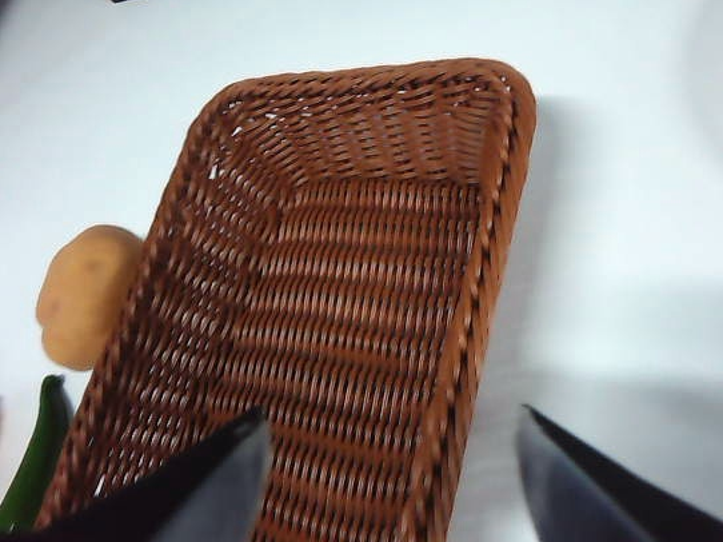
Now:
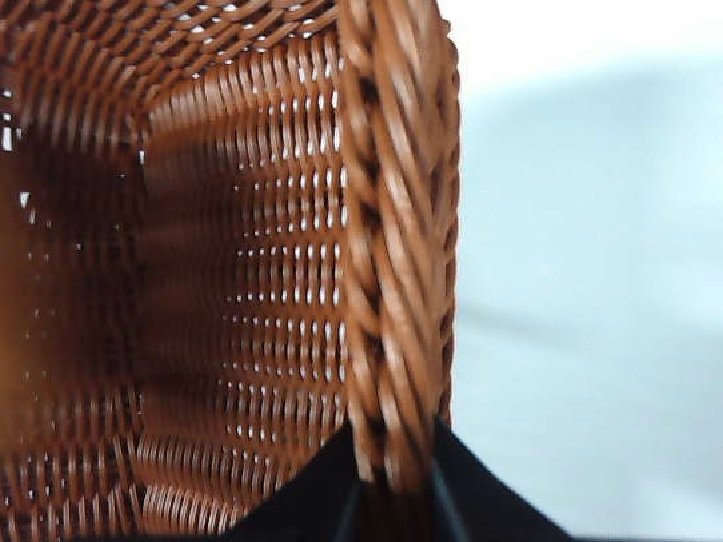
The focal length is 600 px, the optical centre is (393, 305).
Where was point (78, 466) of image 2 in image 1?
out of view
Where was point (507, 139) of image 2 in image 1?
hidden
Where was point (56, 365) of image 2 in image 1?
out of view
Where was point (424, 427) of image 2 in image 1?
on the gripper
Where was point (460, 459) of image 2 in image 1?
on the gripper
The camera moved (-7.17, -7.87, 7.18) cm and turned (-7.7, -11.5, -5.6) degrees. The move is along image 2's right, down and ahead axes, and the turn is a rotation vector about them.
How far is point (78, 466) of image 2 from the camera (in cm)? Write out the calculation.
Same point in image 1: out of view, so can't triangulate
Depth ~ 24.0 cm
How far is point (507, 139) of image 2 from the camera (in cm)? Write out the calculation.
Same point in image 1: hidden, so can't triangulate
Depth ~ 33.6 cm
